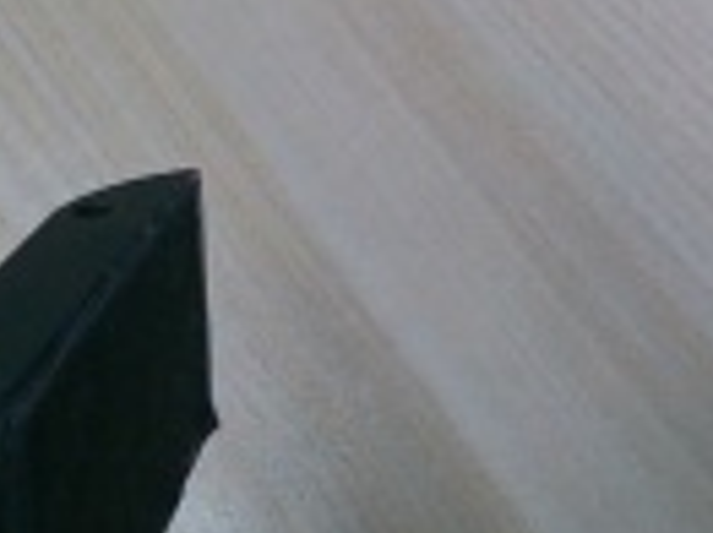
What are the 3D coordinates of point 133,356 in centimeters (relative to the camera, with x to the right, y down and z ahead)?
(-1.5, 0.6, 8.2)

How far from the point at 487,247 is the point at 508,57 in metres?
0.03

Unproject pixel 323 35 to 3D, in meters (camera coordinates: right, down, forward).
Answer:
(-0.004, -0.031, 0.159)

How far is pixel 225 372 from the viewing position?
0.456ft

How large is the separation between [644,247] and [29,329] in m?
0.08

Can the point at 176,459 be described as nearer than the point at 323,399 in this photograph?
Yes

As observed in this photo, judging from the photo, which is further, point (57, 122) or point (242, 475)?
point (57, 122)

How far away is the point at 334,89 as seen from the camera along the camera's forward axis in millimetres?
155

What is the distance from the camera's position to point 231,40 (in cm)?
16.1

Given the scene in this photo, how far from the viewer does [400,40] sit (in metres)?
0.16

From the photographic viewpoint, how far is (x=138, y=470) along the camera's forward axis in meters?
0.08

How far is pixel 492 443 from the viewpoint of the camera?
12.9cm

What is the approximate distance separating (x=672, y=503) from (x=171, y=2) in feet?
0.31

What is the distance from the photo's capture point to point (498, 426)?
0.13 meters

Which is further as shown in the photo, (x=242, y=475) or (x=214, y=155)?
(x=214, y=155)

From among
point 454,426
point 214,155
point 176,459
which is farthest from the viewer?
point 214,155

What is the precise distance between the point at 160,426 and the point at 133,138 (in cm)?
7.5

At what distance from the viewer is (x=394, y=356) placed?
136 mm

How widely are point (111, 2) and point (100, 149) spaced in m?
0.03

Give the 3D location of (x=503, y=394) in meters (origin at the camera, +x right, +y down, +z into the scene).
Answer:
(0.016, 0.014, 0.131)

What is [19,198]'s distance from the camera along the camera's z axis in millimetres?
155

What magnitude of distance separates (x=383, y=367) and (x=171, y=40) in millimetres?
58

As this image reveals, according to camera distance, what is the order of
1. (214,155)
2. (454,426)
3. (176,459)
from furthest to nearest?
1. (214,155)
2. (454,426)
3. (176,459)
